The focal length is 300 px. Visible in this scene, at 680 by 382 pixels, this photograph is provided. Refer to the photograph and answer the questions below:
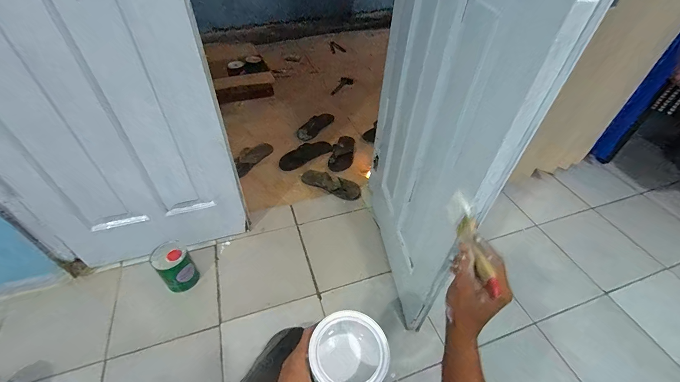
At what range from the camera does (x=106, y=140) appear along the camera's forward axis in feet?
3.351

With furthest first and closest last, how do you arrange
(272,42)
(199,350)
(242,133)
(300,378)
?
(272,42), (242,133), (199,350), (300,378)

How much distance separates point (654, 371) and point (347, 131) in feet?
4.787

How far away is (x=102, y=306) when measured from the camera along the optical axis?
92.9 cm

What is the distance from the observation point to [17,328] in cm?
89.1

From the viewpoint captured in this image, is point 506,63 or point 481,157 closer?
point 506,63

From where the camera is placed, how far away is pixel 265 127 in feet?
5.711

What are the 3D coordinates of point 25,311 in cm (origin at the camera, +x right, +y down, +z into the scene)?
(-97.1, 37.1, 92.7)

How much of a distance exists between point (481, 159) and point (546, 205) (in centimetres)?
97.9

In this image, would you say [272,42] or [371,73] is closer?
[371,73]

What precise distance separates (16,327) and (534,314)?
1.565 metres

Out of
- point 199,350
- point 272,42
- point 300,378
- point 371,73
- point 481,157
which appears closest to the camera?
point 300,378

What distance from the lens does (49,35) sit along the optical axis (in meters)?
0.702

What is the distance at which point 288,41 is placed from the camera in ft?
8.396

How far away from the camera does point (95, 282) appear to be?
0.982 m

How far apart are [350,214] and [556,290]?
751 millimetres

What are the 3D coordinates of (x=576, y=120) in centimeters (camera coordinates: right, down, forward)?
(84.8, -25.5, 107.8)

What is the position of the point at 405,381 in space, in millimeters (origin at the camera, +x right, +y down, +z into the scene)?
(174, 502, 791)

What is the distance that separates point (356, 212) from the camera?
1231 mm

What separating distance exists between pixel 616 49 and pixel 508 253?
2.374ft

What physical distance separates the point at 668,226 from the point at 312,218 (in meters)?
1.437

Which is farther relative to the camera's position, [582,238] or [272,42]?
[272,42]

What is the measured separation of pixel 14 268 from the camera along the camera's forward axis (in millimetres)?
944
